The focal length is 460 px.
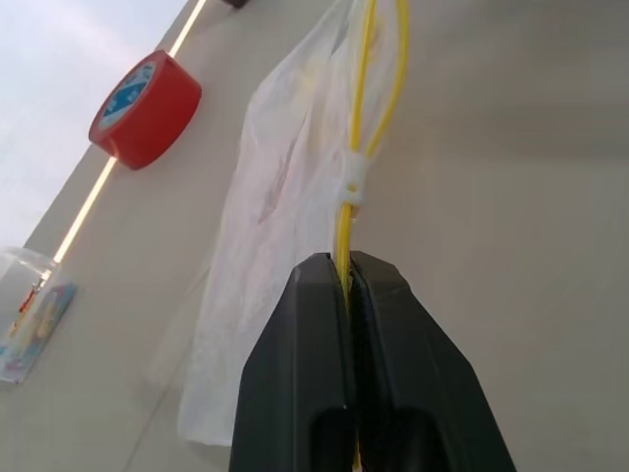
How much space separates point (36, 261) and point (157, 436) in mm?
260

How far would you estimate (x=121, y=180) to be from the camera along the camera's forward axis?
47.4 centimetres

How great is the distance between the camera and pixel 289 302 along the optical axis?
0.074 m

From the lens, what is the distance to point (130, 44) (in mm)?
741

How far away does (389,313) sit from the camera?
2.78 inches

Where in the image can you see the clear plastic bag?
[294,171]

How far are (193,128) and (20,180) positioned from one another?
1.385 feet

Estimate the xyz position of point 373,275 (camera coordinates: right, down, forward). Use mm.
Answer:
(10, 7, 80)

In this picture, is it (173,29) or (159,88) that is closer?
(159,88)

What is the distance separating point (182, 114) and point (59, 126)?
38.5cm

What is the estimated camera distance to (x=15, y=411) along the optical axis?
350mm

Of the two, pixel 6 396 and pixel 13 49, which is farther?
pixel 13 49

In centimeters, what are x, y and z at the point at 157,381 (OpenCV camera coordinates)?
(-8.7, 8.1, 24.9)

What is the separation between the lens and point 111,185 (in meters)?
0.490

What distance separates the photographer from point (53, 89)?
2.208ft

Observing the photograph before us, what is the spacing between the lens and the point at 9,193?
0.669 m

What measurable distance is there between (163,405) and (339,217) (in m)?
0.187

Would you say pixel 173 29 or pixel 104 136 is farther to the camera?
pixel 173 29
